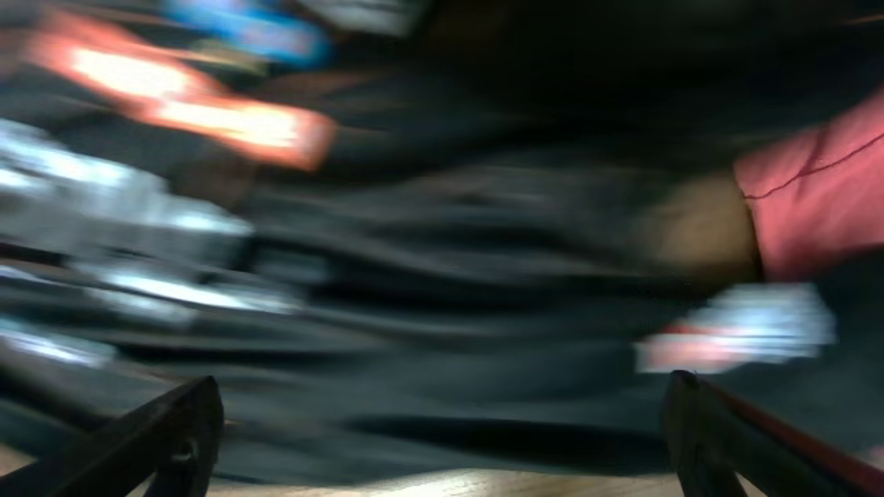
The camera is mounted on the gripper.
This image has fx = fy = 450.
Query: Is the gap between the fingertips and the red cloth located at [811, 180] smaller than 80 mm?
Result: no
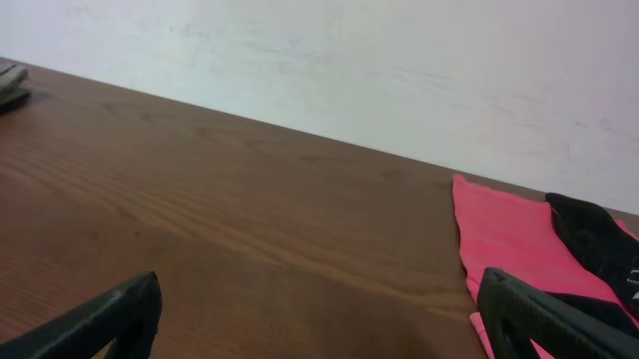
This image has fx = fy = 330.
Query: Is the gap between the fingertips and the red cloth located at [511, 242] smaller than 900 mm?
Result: yes
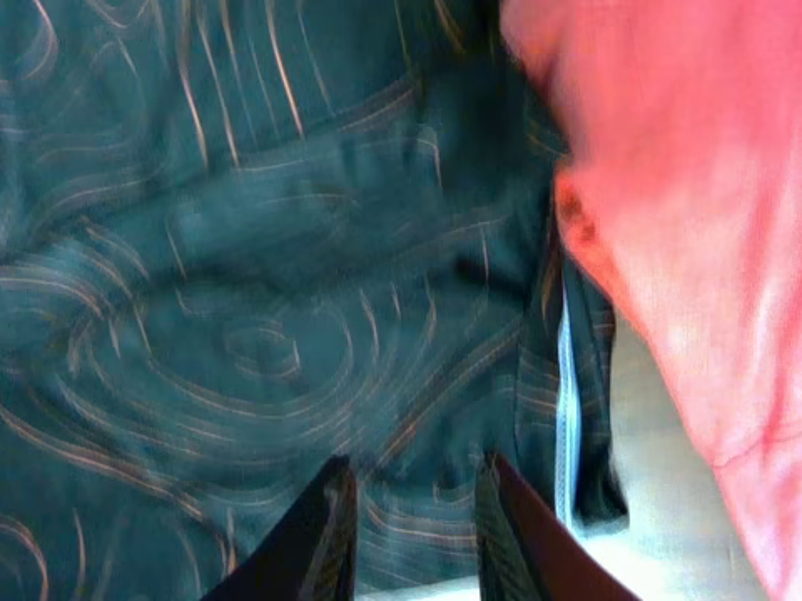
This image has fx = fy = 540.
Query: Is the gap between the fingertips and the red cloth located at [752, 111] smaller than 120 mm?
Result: no
